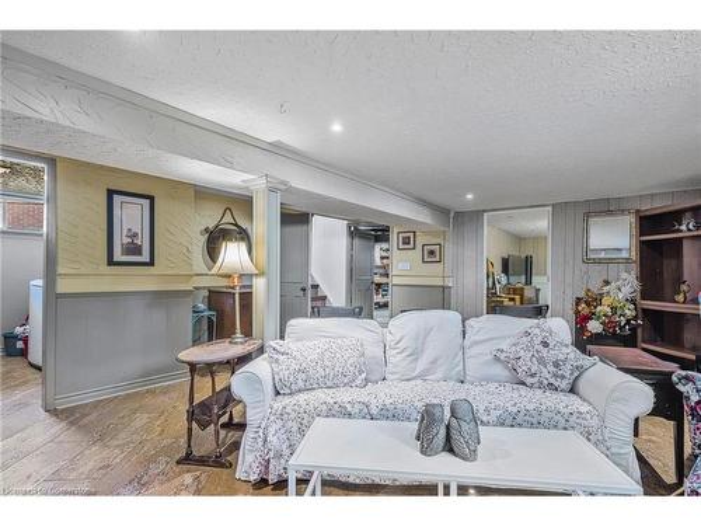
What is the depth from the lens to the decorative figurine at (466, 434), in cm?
151.2
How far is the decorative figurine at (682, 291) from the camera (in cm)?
343.9
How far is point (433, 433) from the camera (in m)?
1.541
